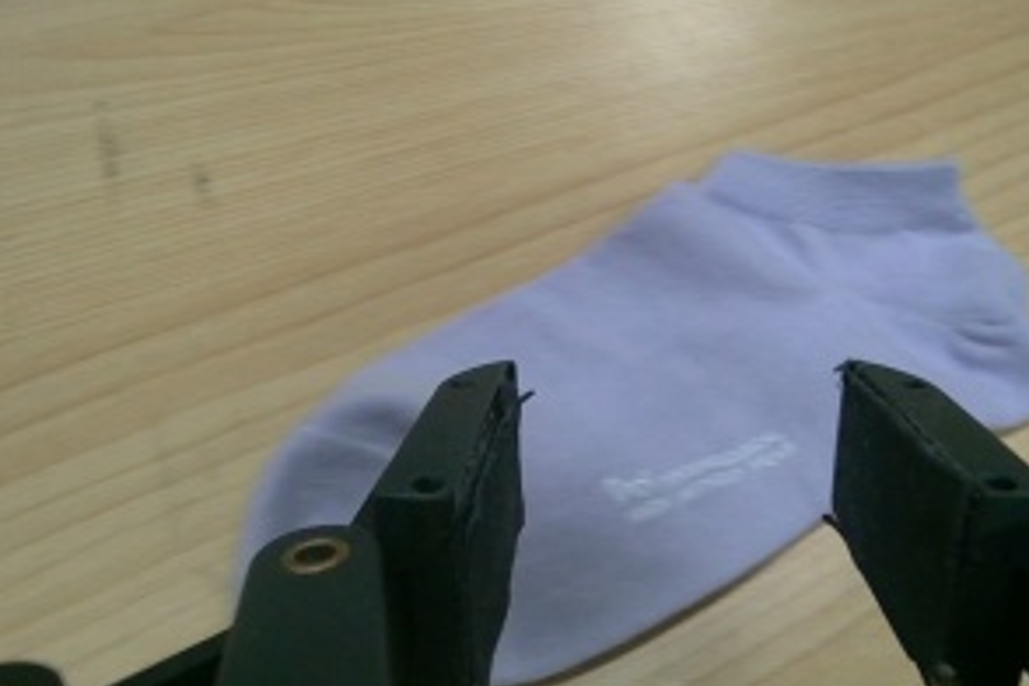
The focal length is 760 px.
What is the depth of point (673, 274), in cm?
17.8
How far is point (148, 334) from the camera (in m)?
0.17
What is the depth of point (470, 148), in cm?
20.3
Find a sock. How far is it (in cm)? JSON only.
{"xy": [796, 264], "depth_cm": 18.3}
